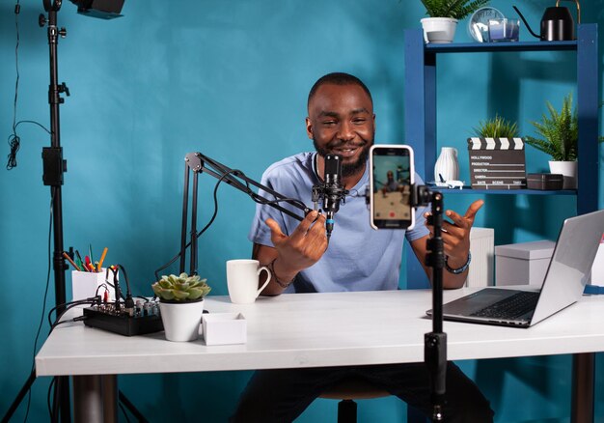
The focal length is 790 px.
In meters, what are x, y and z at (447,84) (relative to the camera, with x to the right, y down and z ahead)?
(0.63, -0.55, 3.42)

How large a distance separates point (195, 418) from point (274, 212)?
1263mm

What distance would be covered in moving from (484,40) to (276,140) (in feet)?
3.04

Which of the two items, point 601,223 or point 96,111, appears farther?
point 96,111

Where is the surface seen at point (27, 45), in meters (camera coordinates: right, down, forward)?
(-1.06, -0.64, 3.06)

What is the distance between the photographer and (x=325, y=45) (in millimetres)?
3295

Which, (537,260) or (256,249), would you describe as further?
(537,260)

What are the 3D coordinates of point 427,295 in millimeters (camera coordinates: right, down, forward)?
(347, 230, 2178)

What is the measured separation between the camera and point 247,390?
204 centimetres

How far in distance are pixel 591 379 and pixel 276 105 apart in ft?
5.62

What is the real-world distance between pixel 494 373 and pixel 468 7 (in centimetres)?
158

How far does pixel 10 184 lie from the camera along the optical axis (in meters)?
3.10

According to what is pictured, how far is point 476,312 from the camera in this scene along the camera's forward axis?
1.86m

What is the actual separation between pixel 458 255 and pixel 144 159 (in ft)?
4.94

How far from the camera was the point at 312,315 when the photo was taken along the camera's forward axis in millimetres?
1899

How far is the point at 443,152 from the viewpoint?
3.14 metres

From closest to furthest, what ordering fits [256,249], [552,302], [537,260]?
1. [552,302]
2. [256,249]
3. [537,260]

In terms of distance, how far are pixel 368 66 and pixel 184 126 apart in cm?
82

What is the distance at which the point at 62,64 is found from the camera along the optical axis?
310 cm

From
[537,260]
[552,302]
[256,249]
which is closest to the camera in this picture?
[552,302]

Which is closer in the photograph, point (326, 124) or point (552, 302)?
point (552, 302)

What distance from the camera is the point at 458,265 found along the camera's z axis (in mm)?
2191

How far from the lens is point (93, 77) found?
3.12 metres
